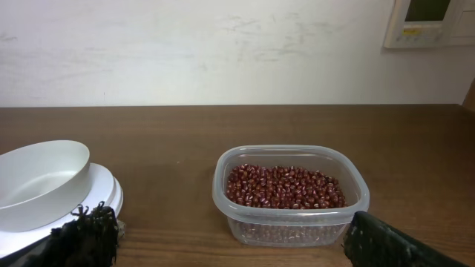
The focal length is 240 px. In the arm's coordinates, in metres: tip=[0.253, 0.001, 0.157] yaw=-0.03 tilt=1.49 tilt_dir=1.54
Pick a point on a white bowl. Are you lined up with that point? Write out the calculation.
White bowl: pixel (45, 179)
Spot straight below the gripper: below the image
Error right in the image ≈ -0.257 m
Error up in the image ≈ 0.180 m
Image right, in the arm's axes = (cos(yaw), sin(yaw)) = (cos(-0.03), sin(-0.03)) = (1.000, -0.030)
Image up, in the arm's axes = (-sin(yaw), cos(yaw)) = (0.030, 1.000)
Move = error right × image right + error up × image up = -0.257 × (1.000, -0.030) + 0.180 × (0.030, 1.000) = (-0.252, 0.188) m
New position = tip + move = (0.253, 0.001) + (-0.252, 0.188) = (0.001, 0.189) m
Distance to move = √((-0.252)² + 0.188²) = 0.314 m
Lined up (within 0.02 m)? 0.314 ≥ 0.02, so no
